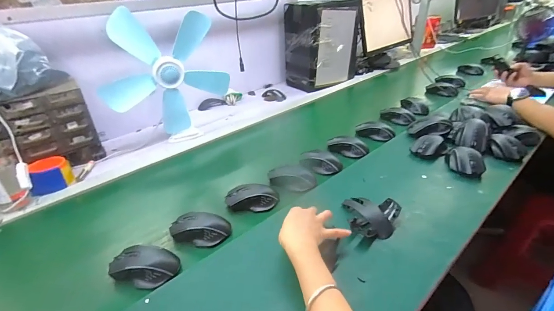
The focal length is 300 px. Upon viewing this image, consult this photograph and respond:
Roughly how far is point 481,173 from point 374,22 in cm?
105.5

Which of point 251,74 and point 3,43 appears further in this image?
point 251,74

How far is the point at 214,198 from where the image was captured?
0.831 metres

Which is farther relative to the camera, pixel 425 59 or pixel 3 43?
pixel 425 59

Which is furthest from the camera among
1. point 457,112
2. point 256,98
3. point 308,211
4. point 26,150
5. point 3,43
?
point 256,98

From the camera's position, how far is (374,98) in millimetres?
1703

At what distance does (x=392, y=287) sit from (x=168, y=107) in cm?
72.4

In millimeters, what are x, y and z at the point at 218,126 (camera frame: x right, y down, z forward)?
(-197, -98, 995)

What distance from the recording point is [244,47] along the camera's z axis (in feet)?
3.942

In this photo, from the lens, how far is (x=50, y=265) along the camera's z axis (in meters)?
0.535

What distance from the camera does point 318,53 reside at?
1.229 meters

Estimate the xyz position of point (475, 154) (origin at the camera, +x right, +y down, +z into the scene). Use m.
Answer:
(0.481, -0.003, 0.722)

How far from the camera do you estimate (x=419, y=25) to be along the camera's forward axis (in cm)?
171.6

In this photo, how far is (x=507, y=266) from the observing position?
1284mm

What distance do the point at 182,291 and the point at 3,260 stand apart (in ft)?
1.233

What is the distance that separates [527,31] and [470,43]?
0.589 metres

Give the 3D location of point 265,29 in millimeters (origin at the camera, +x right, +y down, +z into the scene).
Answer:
(-48, -531, 1238)

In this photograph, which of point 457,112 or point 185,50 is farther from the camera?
point 457,112

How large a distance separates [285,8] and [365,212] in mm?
985

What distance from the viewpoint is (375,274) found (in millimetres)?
484

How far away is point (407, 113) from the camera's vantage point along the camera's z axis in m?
0.986

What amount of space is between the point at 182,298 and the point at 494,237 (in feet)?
4.570

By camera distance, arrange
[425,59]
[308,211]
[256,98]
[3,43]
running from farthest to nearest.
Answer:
1. [425,59]
2. [256,98]
3. [3,43]
4. [308,211]
